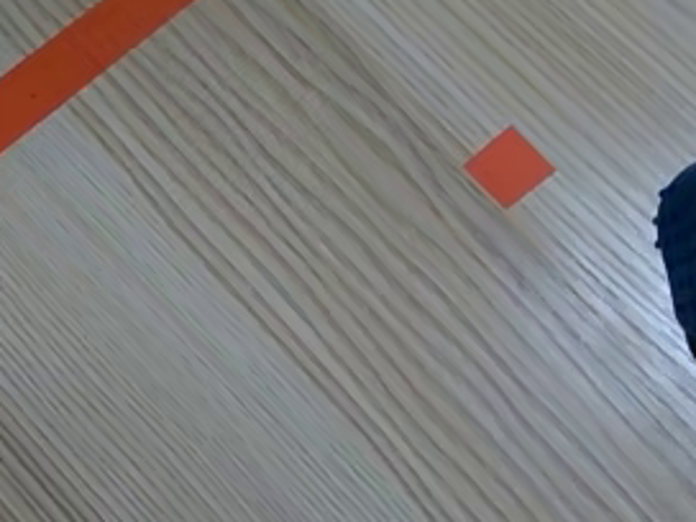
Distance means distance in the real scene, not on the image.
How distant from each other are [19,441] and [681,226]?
0.219 metres

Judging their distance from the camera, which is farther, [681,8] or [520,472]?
[681,8]

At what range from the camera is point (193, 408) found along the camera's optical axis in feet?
0.924

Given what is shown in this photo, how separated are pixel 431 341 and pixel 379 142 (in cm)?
6.1

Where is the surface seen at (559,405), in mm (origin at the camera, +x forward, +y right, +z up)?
(282, 58, -40)

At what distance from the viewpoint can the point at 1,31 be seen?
30.7 cm

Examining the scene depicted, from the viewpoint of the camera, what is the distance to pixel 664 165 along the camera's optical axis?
0.980 feet

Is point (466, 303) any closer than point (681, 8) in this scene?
Yes

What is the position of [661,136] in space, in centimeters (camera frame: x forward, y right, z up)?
(30.0, 9.5, 3.8)

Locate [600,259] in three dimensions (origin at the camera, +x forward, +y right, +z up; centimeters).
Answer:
(29.2, 7.3, 0.1)

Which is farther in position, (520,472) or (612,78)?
(612,78)

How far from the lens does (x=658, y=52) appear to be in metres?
0.306

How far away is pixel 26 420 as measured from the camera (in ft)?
0.921

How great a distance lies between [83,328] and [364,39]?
121mm

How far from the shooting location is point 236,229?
0.963ft

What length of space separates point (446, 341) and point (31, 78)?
0.488 feet

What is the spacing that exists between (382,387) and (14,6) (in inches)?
6.48

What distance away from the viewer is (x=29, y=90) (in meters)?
0.303

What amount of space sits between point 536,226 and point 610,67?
5.7 cm

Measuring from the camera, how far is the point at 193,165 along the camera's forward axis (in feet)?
0.977

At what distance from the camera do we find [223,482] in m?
0.277
